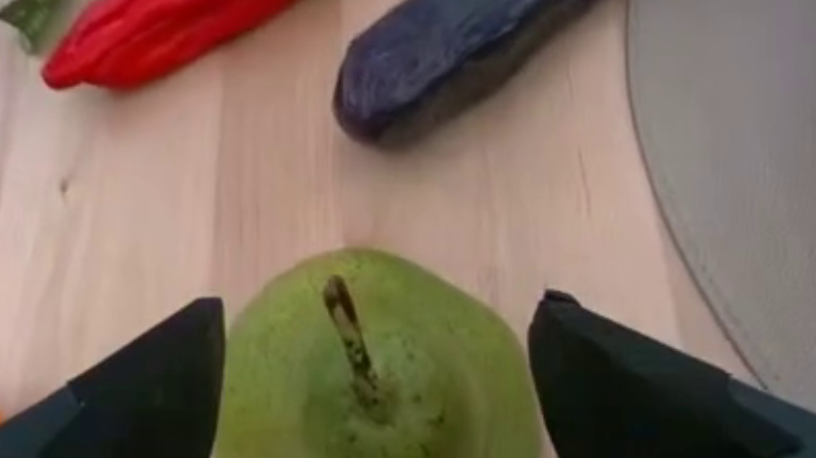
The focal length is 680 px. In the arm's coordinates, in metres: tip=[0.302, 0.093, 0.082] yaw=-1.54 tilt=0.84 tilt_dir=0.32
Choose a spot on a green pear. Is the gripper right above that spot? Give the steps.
Green pear: at (370, 390)
Going straight down, the gripper lands at: (391, 334)
Offset right in the picture ≈ -0.002 m
Offset up in the picture ≈ -0.011 m
Picture right, in the arm's axes = (cos(yaw), sin(yaw)) = (cos(-1.54), sin(-1.54)) = (0.031, -1.000)
Picture up, in the arm's axes = (-sin(yaw), cos(yaw)) = (1.000, 0.031)
Move = offset right × picture right + offset up × picture up = -0.002 × (0.031, -1.000) + (-0.011) × (1.000, 0.031) = (-0.011, 0.002) m
New position = tip + move = (0.302, 0.093) + (-0.011, 0.002) = (0.291, 0.095) m
Distance to move = √((-0.011)² + 0.002²) = 0.011 m
Lined up (within 0.02 m)? 0.011 < 0.02, so yes
